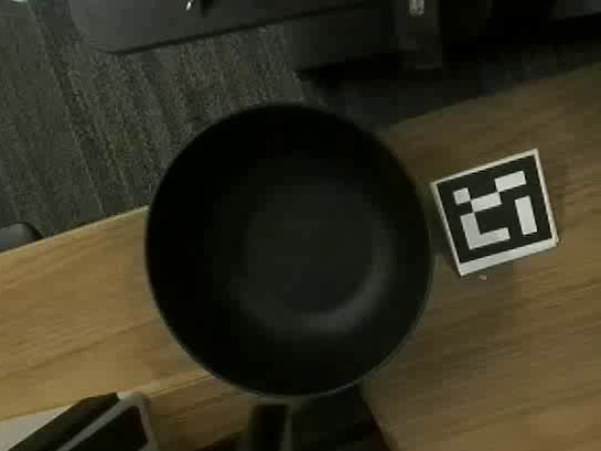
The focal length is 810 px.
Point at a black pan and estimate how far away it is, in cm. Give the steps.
Location: (288, 231)
Edge pixels: (186, 149), (390, 353)
Size in the image = √((390 - 186)² + (353 - 149)²) = 288 px
True size ≈ 17.1 cm
Distance = focal length · true size / size in the image = 810 · 17.1 / 288 = 48.1 cm
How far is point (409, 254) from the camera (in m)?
0.502
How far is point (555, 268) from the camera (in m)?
0.520
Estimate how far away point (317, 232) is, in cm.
52.8
